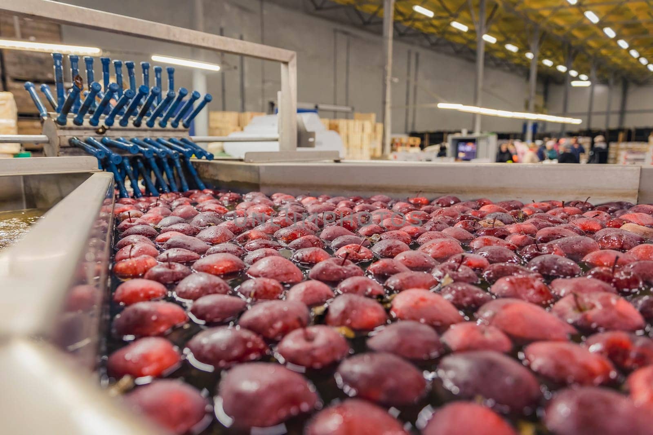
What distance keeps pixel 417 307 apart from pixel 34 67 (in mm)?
10329

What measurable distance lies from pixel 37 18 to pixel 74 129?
0.95 metres

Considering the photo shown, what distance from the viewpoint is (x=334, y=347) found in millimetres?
990

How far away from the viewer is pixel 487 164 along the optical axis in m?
3.38

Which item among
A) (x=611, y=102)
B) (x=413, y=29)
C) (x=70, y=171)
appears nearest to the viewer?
(x=70, y=171)

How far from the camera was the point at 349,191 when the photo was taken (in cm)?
364

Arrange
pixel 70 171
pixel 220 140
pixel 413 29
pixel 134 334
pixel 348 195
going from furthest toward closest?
pixel 413 29 > pixel 220 140 > pixel 348 195 > pixel 70 171 > pixel 134 334

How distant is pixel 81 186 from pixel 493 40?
1923 cm

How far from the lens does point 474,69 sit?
25.0 m

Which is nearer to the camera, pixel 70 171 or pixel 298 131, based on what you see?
pixel 70 171

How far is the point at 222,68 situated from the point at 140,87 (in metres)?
8.27

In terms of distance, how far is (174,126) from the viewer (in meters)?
4.53

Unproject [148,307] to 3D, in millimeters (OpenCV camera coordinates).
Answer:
(-439, 221, 1132)

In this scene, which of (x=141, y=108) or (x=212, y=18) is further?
(x=212, y=18)

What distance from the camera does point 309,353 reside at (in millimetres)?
964

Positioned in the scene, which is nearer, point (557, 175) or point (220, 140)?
point (557, 175)

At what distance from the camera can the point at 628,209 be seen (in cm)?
274

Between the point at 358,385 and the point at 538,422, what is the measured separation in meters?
0.32

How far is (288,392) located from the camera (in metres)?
0.82

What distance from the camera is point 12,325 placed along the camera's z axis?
21.3 inches

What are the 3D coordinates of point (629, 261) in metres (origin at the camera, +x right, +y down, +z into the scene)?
(1.06, 0.15, 1.61)

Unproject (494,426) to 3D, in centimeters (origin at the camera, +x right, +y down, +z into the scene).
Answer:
(26, 32, 71)

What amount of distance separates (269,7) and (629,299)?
48.9 ft
